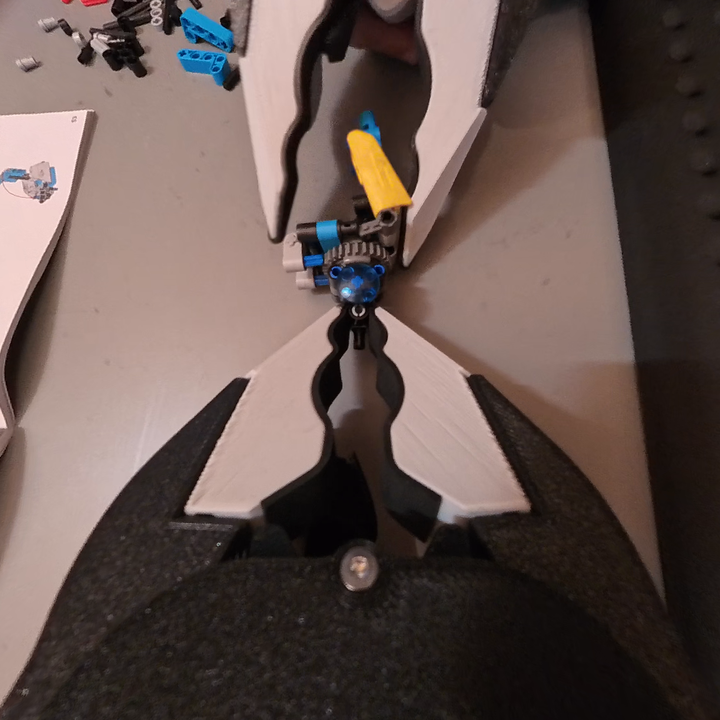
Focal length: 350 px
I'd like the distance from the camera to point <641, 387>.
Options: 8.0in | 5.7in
5.7in
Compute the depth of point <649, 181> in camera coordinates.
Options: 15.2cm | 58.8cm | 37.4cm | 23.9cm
15.2cm
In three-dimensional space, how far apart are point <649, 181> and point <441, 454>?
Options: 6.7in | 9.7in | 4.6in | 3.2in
6.7in
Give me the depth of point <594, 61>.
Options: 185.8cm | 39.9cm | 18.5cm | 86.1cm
18.5cm
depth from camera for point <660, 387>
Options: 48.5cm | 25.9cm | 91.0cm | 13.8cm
13.8cm
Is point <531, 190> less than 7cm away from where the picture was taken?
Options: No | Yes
No
